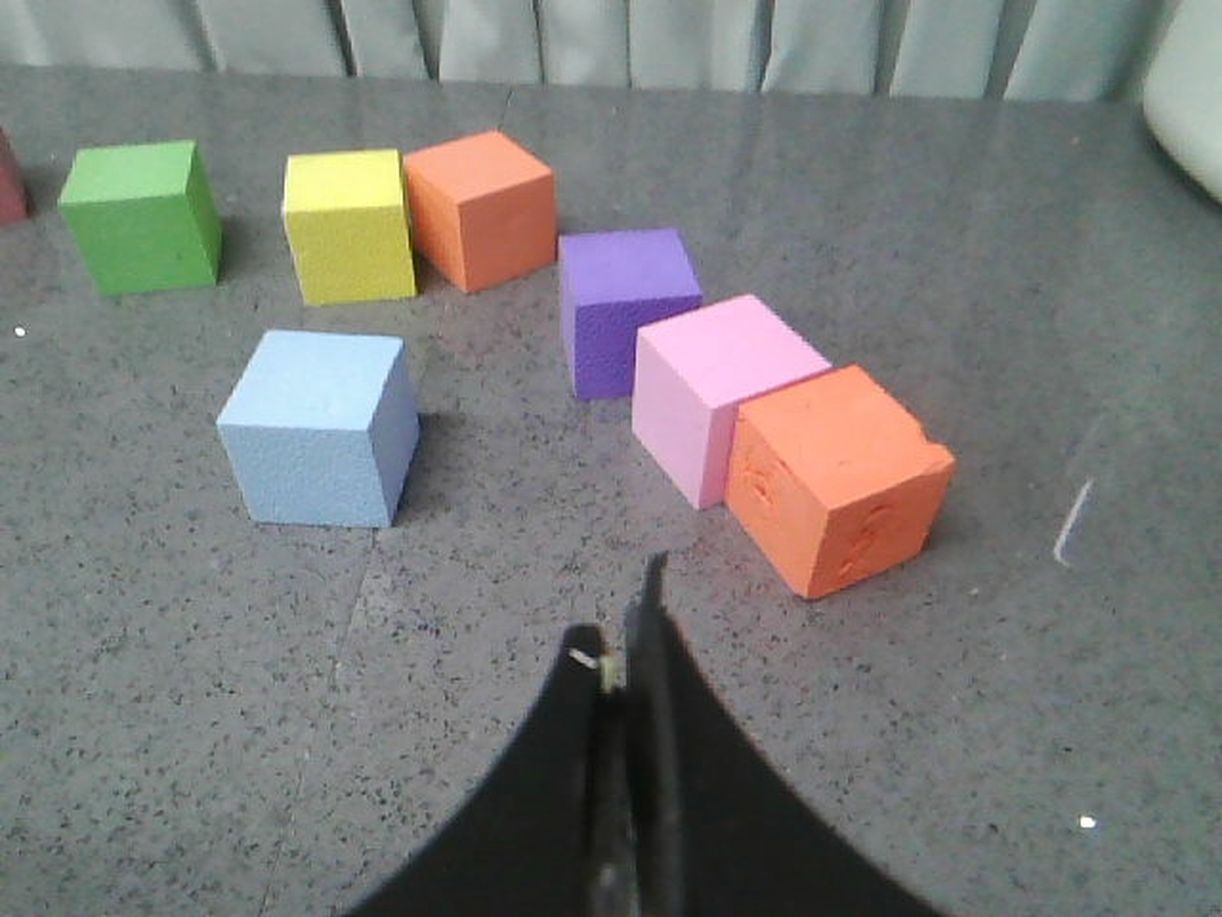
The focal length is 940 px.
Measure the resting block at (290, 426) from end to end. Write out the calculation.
Physical span: about 8.9 cm
Edges: (218, 423), (416, 433)
Apparent span = sqrt((416 - 218)^2 + (433 - 423)^2) = 198 px
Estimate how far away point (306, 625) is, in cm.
36.8
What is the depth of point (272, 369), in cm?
39.0
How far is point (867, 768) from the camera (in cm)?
32.7
